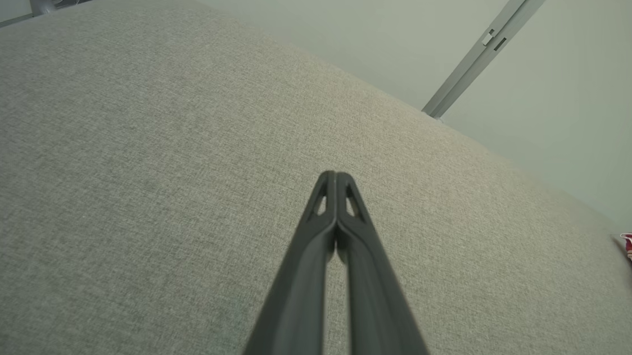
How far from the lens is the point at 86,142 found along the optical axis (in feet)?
0.558

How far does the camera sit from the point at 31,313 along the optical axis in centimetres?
11.3

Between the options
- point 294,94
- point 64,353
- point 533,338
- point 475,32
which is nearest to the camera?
point 64,353

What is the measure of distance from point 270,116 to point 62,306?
0.190m

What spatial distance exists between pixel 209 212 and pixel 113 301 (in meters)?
0.065

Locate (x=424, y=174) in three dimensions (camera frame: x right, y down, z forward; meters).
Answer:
(0.119, -0.004, 0.295)

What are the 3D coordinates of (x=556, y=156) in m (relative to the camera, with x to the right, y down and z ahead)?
(0.729, -0.065, 0.775)

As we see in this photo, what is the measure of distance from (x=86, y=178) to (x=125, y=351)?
97mm

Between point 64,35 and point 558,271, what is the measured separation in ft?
1.739

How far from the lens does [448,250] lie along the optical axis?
23.2 cm

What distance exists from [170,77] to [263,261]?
178 millimetres

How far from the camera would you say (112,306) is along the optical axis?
12.6 cm

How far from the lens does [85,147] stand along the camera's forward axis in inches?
6.62

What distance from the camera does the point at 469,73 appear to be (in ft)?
2.124

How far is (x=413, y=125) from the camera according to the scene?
37.0cm

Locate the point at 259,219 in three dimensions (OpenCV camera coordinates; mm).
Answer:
(-37, 27, 181)

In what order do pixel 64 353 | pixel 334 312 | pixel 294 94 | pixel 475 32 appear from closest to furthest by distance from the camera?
pixel 64 353
pixel 334 312
pixel 294 94
pixel 475 32

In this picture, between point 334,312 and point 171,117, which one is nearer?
point 334,312

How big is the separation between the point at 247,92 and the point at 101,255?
0.588 feet

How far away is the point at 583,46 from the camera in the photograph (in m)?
0.579

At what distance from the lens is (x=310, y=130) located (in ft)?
0.862

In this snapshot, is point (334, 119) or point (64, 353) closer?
point (64, 353)
